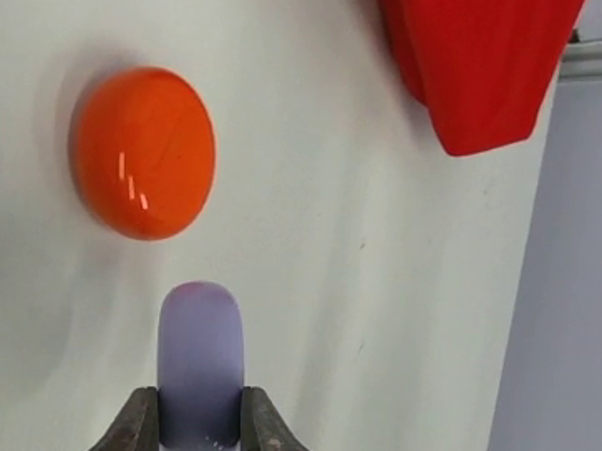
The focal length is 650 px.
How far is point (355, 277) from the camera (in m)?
0.338
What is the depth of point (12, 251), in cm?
16.8
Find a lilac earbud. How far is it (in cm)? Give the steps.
Location: (203, 337)
Opposite edges: (158, 380), (242, 380)
Span in pixels = 242 - 158 = 84 px
Actual span ≈ 1.8 cm
Distance = focal length * actual span / span in pixels = 650 * 1.8 / 84 = 13.9 cm
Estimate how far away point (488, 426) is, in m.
0.632
